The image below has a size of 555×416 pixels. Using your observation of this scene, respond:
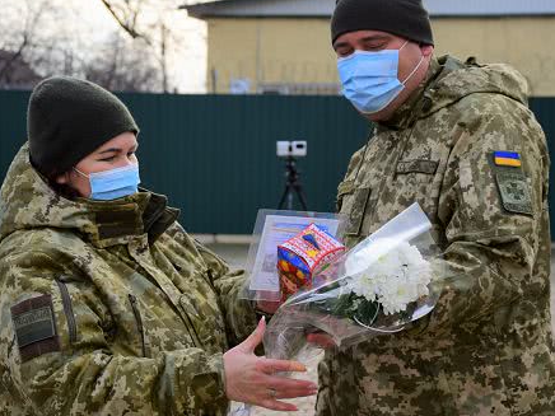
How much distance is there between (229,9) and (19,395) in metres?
21.7

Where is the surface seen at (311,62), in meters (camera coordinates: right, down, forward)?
(0.70, -3.03, 23.45)

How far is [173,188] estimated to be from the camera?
1803 centimetres

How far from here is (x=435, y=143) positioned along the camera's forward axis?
9.31 ft

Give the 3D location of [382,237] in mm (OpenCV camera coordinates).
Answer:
(238, 66, 2539)

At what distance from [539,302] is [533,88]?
20318 mm

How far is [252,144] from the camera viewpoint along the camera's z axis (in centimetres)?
1781

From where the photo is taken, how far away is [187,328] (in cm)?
268

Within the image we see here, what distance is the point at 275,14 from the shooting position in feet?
77.6

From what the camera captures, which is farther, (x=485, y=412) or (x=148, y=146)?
(x=148, y=146)

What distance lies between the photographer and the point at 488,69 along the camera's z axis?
2951 millimetres

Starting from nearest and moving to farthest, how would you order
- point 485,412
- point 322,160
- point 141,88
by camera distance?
1. point 485,412
2. point 322,160
3. point 141,88

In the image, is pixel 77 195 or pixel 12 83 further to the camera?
pixel 12 83

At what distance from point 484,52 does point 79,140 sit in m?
21.0

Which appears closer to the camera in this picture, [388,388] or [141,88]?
[388,388]

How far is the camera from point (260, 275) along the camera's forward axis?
264cm

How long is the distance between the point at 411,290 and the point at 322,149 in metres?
15.4

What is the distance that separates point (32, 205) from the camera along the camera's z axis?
2577 millimetres

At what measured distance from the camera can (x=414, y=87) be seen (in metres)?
3.00

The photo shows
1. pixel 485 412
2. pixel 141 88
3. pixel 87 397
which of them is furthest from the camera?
pixel 141 88

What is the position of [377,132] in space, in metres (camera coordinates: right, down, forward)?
(0.28, -0.21, 3.18)

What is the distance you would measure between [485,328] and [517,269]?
21 cm

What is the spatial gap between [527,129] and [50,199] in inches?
46.4
